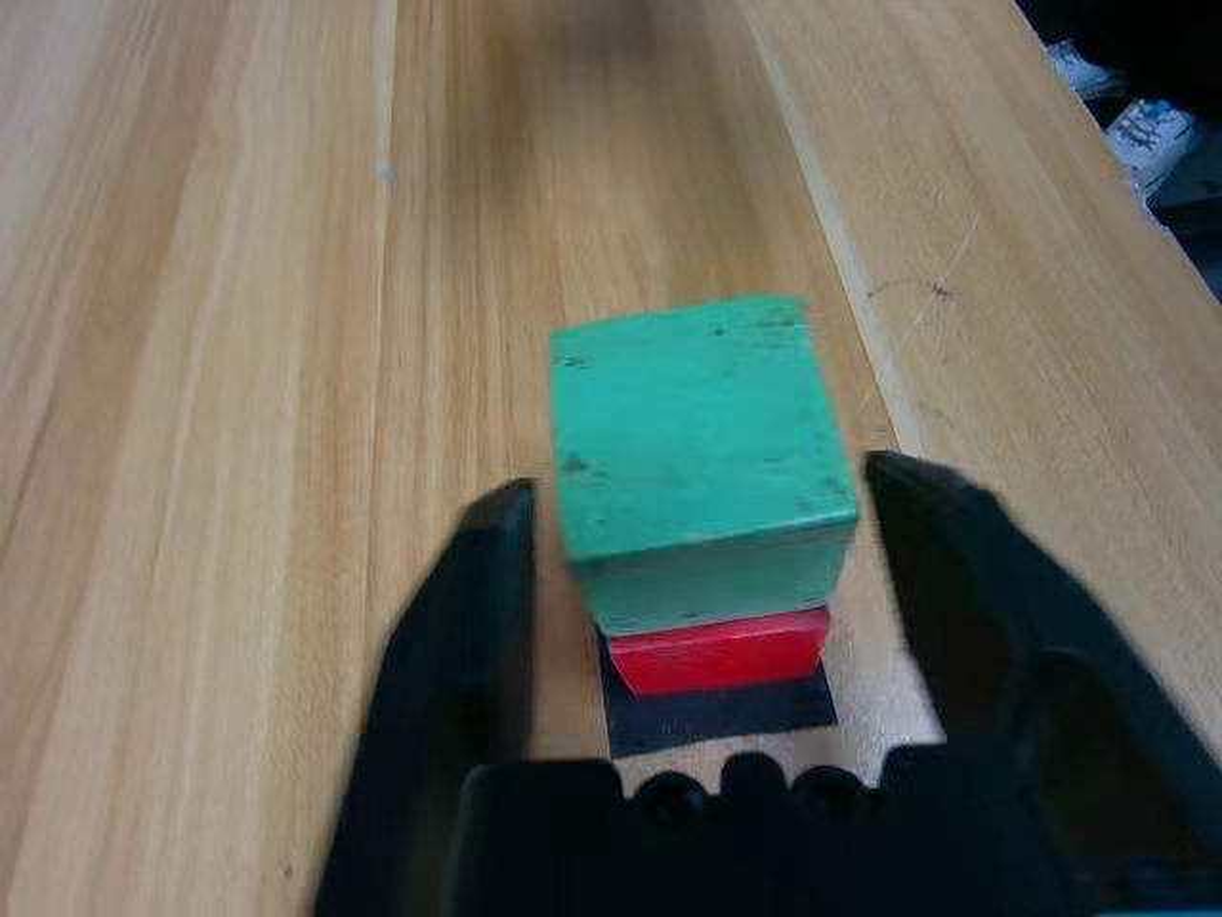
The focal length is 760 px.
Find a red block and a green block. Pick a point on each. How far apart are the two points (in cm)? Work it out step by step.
Red block: pixel (774, 648), depth ≈ 14.3 cm
Green block: pixel (707, 478), depth ≈ 10.7 cm
Offset across the image ≈ 3.7 cm
Depth offset = 14.3 − 10.7 = 3.6 cm
Straight-line distance = √(offset across the image² + depth offset²) = √(3.7² + 3.6²) = 5.2 cm
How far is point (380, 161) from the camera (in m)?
0.274
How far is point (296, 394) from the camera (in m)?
0.225
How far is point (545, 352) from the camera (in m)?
0.221
